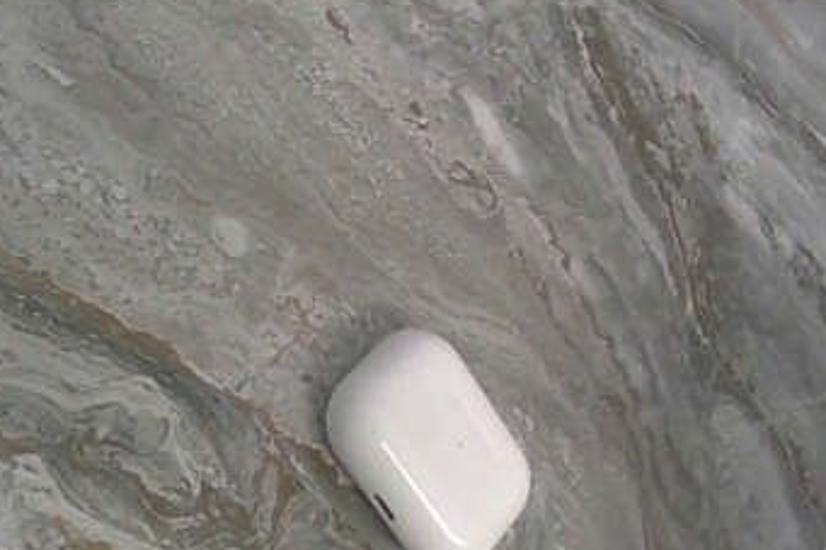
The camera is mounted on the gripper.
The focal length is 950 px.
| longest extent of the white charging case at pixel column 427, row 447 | 5.7 centimeters |
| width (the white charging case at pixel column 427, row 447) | 4.0 centimeters |
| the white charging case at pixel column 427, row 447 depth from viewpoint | 23.5 centimeters |
